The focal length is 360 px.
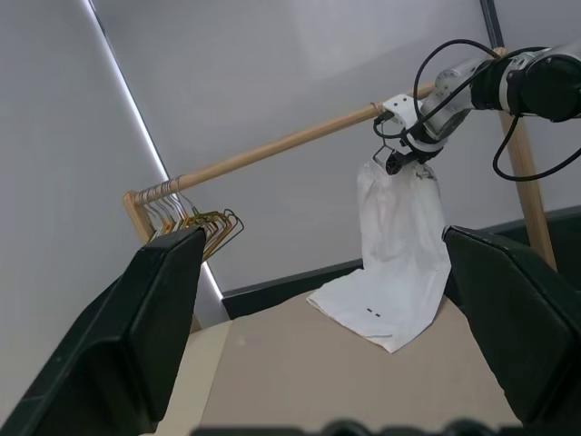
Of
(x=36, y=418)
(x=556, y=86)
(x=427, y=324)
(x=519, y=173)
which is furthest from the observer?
(x=519, y=173)

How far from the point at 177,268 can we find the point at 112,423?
0.103ft

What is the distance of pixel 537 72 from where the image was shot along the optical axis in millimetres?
331

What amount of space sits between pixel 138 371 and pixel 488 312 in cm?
7.7

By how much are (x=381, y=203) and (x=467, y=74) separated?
0.29 meters

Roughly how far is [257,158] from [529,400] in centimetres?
70.8

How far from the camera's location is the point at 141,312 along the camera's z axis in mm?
64

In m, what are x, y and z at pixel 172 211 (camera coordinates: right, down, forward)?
(-0.255, -0.018, 0.782)

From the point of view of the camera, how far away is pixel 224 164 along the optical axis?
75.8cm

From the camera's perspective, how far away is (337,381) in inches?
17.91

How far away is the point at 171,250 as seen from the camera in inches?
3.12

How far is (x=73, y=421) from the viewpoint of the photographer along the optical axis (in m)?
0.06

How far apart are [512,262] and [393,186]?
584 millimetres

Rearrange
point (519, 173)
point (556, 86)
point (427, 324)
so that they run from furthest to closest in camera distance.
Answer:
point (519, 173), point (427, 324), point (556, 86)

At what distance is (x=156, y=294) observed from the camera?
0.07 metres

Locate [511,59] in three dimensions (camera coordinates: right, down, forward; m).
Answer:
(0.237, -0.171, 0.374)

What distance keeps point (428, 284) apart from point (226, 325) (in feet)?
1.32

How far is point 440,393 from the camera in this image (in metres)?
0.38

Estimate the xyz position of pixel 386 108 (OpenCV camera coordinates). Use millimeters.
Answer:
(149, -170, 545)

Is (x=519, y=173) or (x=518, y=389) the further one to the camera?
(x=519, y=173)

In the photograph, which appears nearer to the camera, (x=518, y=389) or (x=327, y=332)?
(x=518, y=389)

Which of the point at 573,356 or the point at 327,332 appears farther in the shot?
the point at 327,332

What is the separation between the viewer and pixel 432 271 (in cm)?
58.7
